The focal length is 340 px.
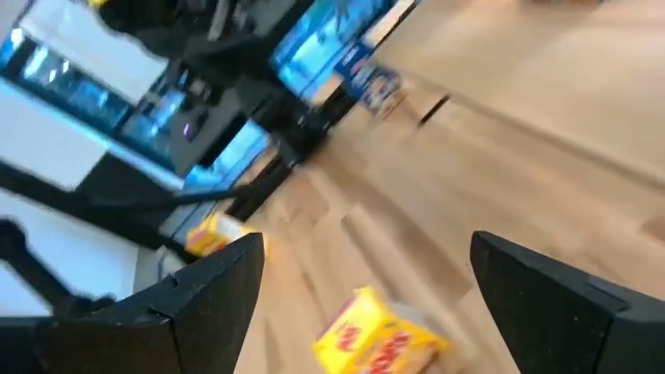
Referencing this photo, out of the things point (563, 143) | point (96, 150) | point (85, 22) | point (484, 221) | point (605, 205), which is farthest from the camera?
point (96, 150)

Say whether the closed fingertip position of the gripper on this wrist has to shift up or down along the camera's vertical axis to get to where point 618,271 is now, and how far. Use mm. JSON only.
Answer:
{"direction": "down", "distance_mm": 55}

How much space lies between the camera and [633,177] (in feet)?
0.64

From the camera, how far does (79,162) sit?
3211mm

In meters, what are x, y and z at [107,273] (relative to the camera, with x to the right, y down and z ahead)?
(-2.010, 0.750, 2.890)

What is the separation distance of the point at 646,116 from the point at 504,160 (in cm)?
21.9

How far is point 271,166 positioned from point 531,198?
1.799 ft

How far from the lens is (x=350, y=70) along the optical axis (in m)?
0.56

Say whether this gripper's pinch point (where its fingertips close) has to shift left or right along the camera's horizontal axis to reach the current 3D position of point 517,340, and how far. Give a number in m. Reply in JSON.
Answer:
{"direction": "right", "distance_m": 0.034}

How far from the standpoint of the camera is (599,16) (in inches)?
10.12

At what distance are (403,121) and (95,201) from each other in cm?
58.0

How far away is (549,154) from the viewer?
384mm

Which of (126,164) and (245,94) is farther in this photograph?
(126,164)

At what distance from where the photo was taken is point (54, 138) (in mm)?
3069

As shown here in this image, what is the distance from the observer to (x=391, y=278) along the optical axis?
1.421ft

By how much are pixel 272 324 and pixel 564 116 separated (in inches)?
18.66

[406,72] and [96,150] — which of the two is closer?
[406,72]

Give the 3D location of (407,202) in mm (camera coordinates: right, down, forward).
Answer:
(98, 21, 483)

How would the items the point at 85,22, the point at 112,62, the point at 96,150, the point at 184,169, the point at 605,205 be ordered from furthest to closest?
the point at 96,150, the point at 112,62, the point at 85,22, the point at 184,169, the point at 605,205

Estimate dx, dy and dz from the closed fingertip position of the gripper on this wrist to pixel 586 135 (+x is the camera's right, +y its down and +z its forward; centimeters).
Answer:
(15.0, -5.2, 10.8)

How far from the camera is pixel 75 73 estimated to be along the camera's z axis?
2942 mm

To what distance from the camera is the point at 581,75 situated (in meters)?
0.24

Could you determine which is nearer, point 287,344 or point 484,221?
point 484,221

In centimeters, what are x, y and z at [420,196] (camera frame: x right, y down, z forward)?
(11.3, 1.4, 47.2)

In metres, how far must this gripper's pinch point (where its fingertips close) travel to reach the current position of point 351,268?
0.39

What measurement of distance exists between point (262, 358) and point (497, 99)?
47.0cm

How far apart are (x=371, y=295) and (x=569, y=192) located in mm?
236
